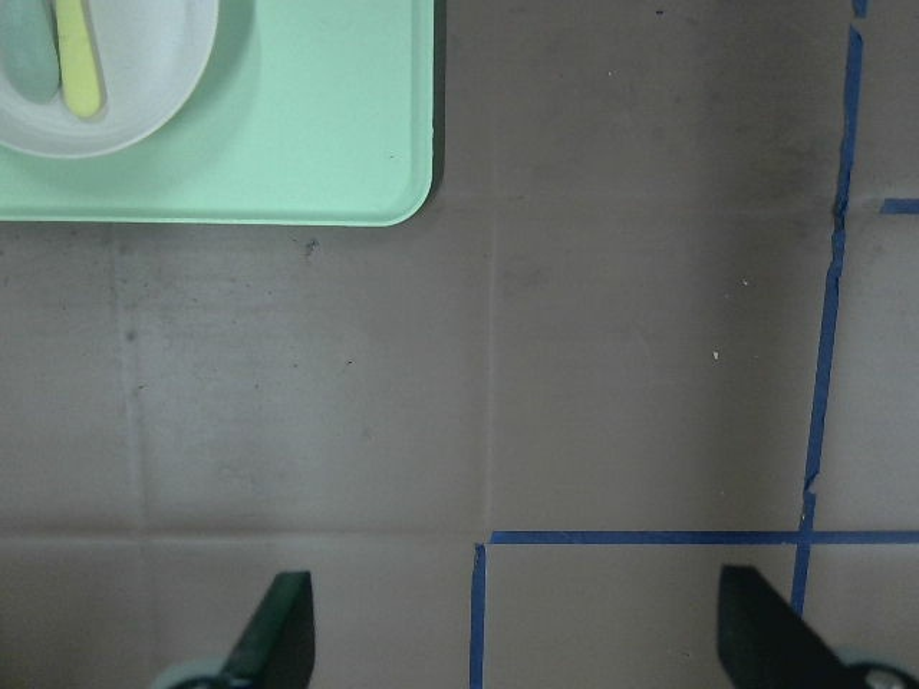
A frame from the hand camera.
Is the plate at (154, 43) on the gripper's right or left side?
left
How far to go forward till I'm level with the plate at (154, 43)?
28.4cm
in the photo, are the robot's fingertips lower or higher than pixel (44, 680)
higher
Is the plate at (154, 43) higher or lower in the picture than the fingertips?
higher
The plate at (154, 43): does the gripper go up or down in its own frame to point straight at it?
up
